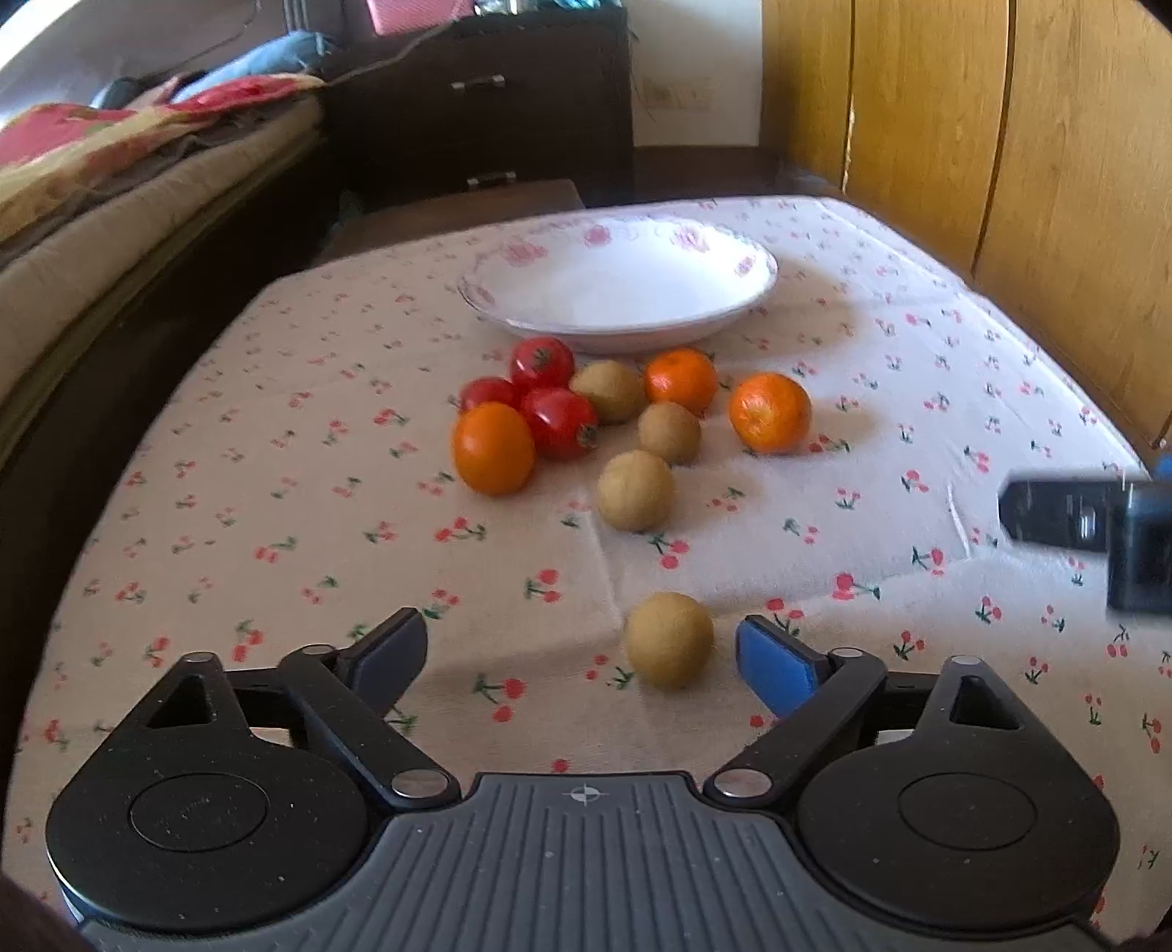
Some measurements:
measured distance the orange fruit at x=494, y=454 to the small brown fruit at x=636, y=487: 6cm
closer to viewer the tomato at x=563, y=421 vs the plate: the tomato
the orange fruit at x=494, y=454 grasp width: 3cm
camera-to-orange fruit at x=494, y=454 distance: 20cm
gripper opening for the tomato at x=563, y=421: 3cm
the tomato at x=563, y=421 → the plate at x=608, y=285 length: 16cm
